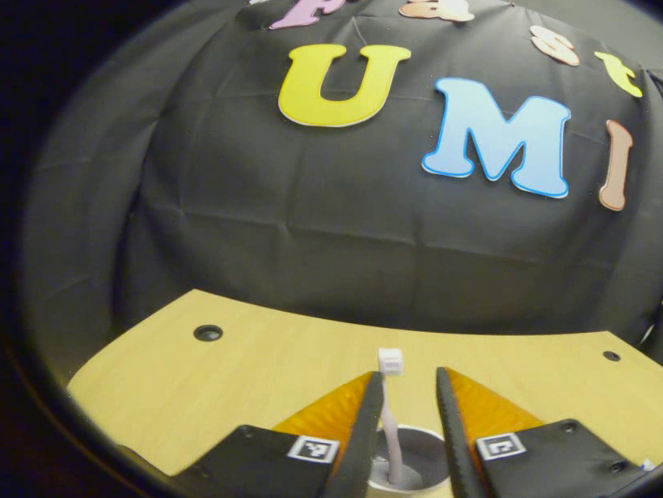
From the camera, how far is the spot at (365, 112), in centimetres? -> I'd say 54.0 centimetres.
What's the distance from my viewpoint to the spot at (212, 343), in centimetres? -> About 39.2 centimetres from the camera.
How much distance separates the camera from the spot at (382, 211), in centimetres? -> Maybe 55.5 centimetres.
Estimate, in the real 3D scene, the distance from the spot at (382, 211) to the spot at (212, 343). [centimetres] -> About 45.8 centimetres, straight-line.
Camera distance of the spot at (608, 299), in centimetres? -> About 43.1 centimetres.
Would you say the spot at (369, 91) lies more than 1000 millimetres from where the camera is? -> Nope
